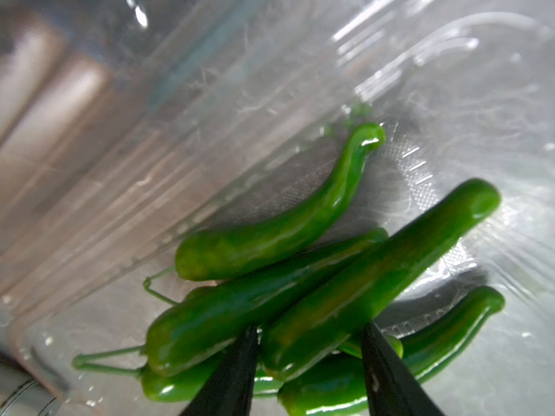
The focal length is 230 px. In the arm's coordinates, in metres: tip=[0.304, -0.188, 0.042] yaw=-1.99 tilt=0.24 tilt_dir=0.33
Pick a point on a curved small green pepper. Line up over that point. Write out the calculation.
Curved small green pepper: at (204, 322)
Spot straight below the gripper: (312, 336)
Offset right in the image ≈ -0.042 m
Offset up in the image ≈ 0.008 m
Image right, in the arm's axes = (cos(yaw), sin(yaw)) = (cos(-1.99), sin(-1.99)) = (-0.407, -0.913)
Image up, in the arm's axes = (-sin(yaw), cos(yaw)) = (0.913, -0.407)
Move = offset right × image right + offset up × image up = -0.042 × (-0.407, -0.913) + 0.008 × (0.913, -0.407) = (0.024, 0.035) m
Target = tip + move = (0.304, -0.188) + (0.024, 0.035) = (0.328, -0.153) m
Length of the move = √(0.024² + 0.035²) = 0.042 m
Lined up already (within 0.02 m)? 0.042 ≥ 0.02, so no
